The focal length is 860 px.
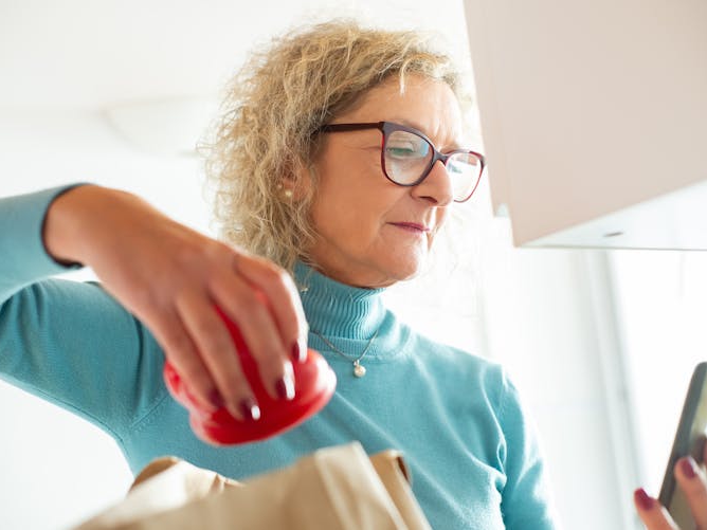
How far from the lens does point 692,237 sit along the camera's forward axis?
25.7 inches

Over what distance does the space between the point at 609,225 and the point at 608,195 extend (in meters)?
0.04

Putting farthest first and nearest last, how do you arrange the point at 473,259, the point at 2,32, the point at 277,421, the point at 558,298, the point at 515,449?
1. the point at 558,298
2. the point at 2,32
3. the point at 473,259
4. the point at 515,449
5. the point at 277,421

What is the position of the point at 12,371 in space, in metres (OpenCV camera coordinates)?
(-0.31, 0.10, 0.77)

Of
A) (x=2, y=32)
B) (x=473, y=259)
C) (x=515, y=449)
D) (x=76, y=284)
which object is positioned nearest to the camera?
(x=76, y=284)

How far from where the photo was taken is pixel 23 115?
2149 mm

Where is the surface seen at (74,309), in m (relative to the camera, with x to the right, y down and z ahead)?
(-0.27, 0.04, 0.83)

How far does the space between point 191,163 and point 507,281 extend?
0.91 m

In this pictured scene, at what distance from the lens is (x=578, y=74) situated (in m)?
0.55

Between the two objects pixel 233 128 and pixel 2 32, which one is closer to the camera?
pixel 233 128

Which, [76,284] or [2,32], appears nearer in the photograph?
[76,284]

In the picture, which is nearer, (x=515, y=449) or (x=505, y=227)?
(x=515, y=449)

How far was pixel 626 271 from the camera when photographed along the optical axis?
201cm

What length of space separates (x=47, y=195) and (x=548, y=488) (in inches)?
30.6

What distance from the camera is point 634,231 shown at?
1.96 ft

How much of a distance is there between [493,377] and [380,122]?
35 centimetres

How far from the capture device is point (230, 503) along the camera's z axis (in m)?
0.38

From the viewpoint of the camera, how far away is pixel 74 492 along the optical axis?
7.37 ft

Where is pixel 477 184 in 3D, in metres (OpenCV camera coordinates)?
(0.16, -0.10, 1.08)

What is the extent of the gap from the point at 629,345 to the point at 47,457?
1.50 metres

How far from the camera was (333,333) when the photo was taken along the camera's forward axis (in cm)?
104

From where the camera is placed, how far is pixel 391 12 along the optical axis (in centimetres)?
181

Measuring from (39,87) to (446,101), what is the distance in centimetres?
133
